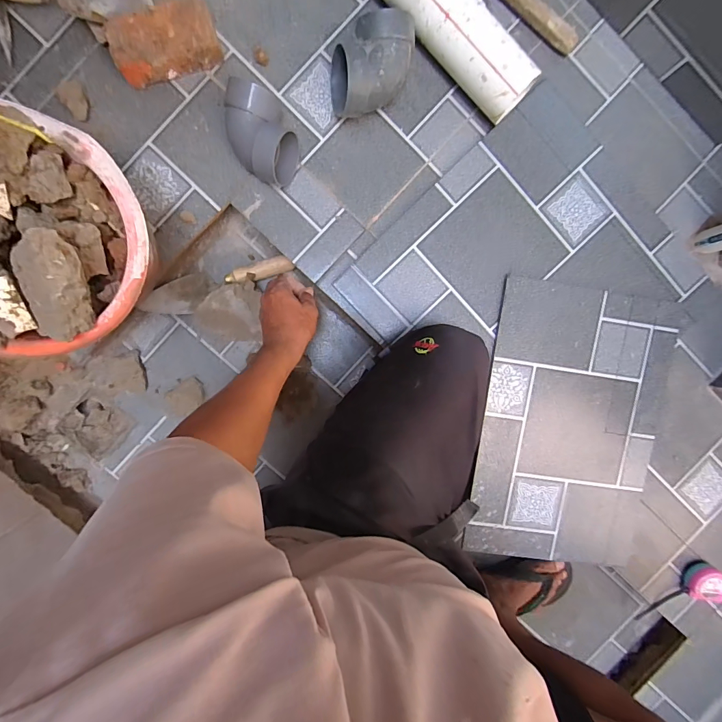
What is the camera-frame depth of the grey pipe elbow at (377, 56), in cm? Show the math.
Edge pixels: (381, 7), (359, 118)
True size parallel to the image plane ≈ 17.3 cm
Size in pixels = sqrt((381 - 359)^2 + (118 - 7)^2) = 113 px
Focal length ≈ 390 px
Depth = focal length * true size / size in pixels = 390 * 17.3 / 113 = 59.7 cm
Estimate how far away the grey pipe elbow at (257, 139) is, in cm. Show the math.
Edge pixels: (232, 76), (286, 187)
True size parallel to the image plane ≈ 19.2 cm
Size in pixels = sqrt((286 - 232)^2 + (187 - 76)^2) = 123 px
Depth = focal length * true size / size in pixels = 390 * 19.2 / 123 = 60.9 cm
